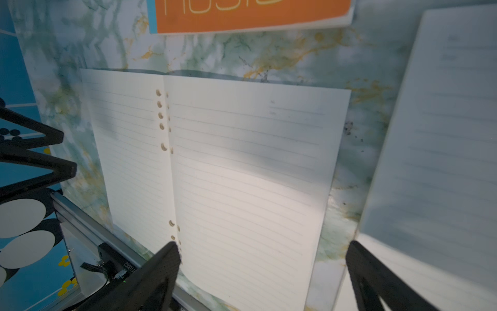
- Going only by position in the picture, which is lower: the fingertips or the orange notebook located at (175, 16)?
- the fingertips
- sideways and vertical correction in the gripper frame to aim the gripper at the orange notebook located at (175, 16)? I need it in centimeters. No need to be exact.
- left 6 centimeters; up 12 centimeters
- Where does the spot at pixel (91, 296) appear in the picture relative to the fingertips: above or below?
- below
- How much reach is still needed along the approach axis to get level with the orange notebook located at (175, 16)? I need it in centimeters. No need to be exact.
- 10 centimeters
